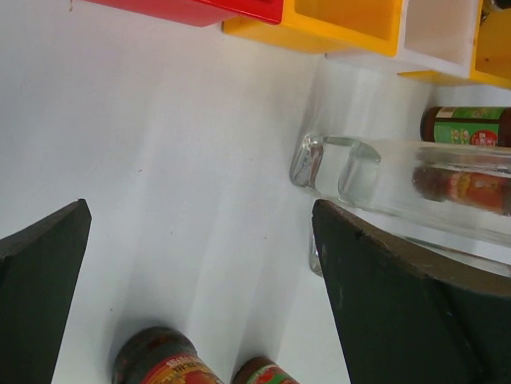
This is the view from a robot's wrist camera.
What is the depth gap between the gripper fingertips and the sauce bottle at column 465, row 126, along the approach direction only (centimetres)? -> About 22.4 cm.
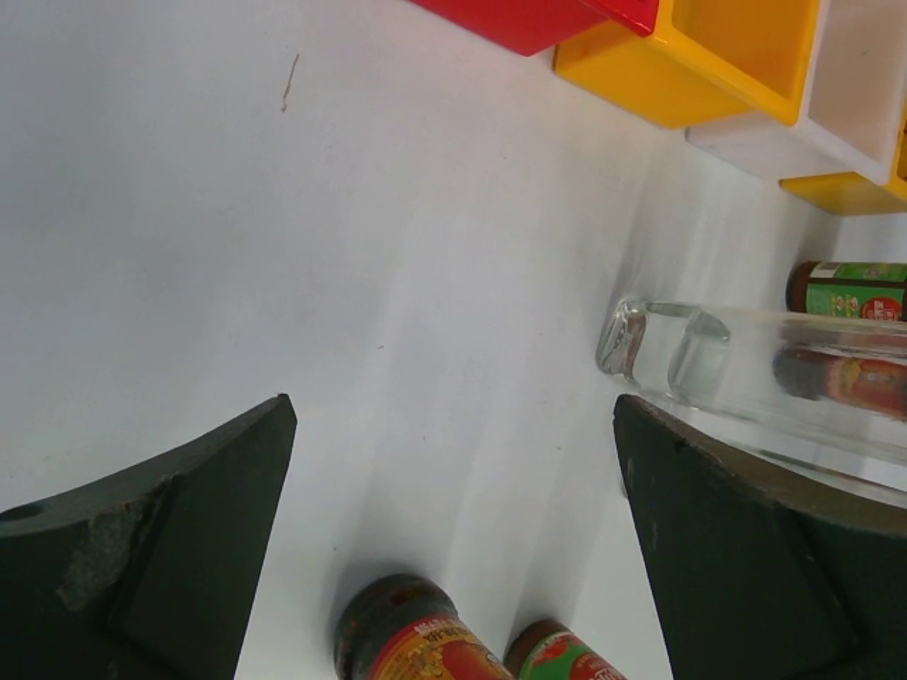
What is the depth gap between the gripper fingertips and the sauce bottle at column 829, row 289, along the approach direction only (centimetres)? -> About 22.6 cm.
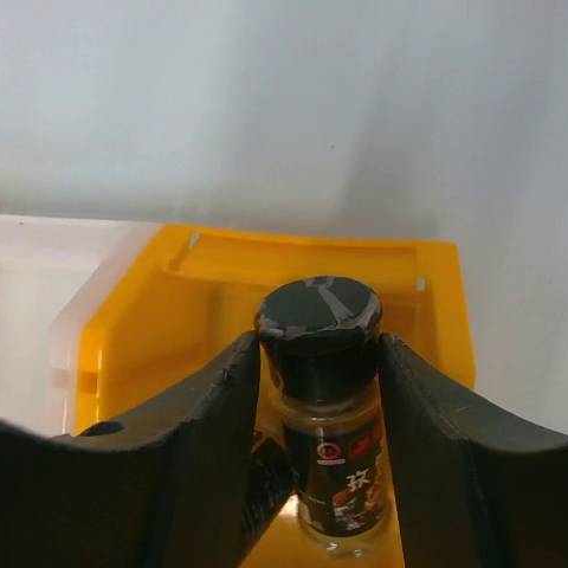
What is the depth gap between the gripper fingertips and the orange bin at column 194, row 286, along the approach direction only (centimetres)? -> About 5.1 cm.
